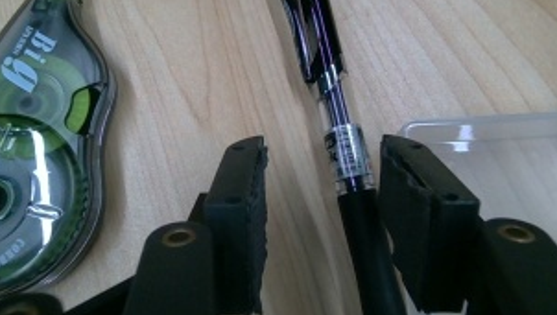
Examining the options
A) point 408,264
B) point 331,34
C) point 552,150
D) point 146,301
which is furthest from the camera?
point 552,150

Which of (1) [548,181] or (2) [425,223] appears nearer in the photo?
(2) [425,223]

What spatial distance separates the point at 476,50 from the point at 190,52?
97 millimetres

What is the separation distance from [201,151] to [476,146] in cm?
8.7

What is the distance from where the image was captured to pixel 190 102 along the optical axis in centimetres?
12.7

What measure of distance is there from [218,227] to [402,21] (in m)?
0.103

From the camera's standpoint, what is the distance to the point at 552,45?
0.136 m

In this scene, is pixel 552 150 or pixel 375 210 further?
pixel 552 150

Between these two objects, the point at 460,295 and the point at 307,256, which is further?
the point at 307,256

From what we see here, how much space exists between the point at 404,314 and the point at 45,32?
122 mm

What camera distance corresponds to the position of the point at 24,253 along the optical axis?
103 millimetres

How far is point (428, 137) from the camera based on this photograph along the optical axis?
12.7 centimetres

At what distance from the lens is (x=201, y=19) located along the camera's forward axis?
0.438ft

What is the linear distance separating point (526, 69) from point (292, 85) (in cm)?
8.1

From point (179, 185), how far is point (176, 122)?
0.020m

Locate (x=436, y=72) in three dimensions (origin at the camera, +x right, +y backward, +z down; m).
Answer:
(0.053, -0.132, -0.029)

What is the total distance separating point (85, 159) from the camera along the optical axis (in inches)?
4.36

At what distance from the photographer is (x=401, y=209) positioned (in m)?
0.080

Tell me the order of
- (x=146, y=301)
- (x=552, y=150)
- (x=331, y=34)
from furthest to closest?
1. (x=552, y=150)
2. (x=331, y=34)
3. (x=146, y=301)

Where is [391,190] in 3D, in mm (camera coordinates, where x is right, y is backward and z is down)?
(24, -84, 7)

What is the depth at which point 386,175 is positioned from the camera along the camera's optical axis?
0.087 meters

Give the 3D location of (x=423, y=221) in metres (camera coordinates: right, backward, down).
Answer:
(0.026, -0.070, 0.011)

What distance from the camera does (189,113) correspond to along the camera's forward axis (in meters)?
0.126
